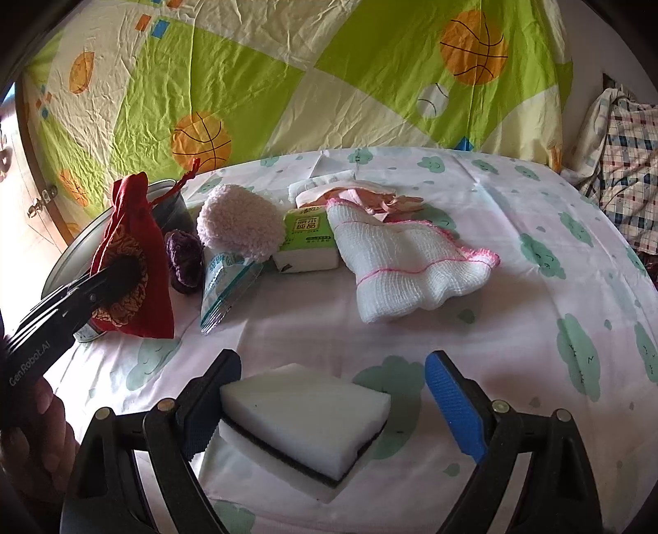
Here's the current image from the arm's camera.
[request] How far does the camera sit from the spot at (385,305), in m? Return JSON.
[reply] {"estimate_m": 0.132}
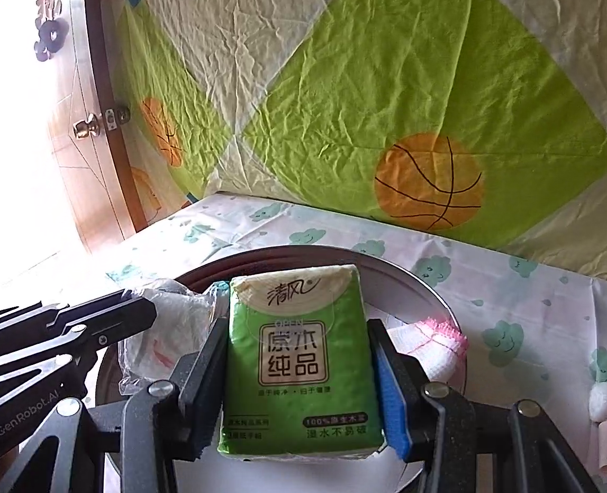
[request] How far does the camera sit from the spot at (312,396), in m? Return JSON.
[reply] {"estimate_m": 0.090}
